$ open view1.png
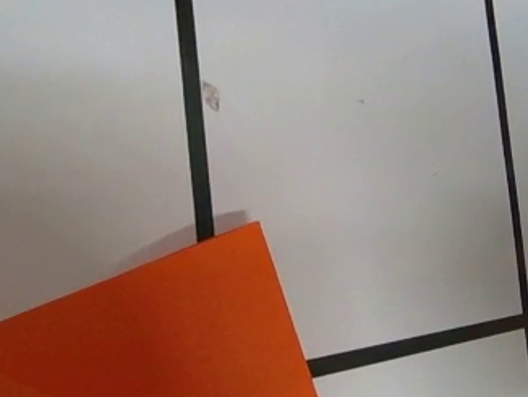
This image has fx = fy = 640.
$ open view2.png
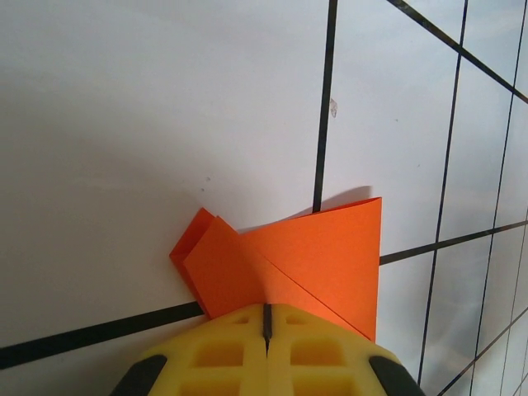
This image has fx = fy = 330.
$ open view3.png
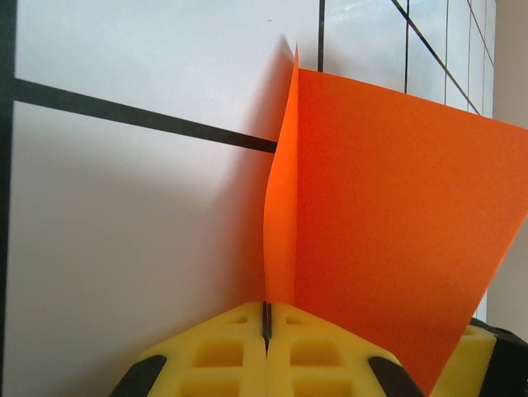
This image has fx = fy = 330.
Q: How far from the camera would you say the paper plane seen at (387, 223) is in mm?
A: 105 mm
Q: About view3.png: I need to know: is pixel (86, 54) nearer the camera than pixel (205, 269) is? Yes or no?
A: Yes
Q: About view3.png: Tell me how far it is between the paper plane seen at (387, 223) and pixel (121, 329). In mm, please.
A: 82 mm
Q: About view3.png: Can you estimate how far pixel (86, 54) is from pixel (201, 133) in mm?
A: 31 mm
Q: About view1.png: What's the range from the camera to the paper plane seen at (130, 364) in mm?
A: 108 mm
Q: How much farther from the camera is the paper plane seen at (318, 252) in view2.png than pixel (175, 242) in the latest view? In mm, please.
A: 21 mm
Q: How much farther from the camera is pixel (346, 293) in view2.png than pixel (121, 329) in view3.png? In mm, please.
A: 43 mm
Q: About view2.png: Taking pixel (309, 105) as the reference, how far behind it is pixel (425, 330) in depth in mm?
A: 79 mm
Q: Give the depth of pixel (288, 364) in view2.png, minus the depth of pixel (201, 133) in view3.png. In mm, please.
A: -25 mm
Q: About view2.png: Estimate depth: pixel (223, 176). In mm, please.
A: 81 mm
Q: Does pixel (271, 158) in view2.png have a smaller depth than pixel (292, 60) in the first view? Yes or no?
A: Yes
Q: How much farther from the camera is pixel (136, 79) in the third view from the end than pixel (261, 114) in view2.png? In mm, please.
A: 32 mm
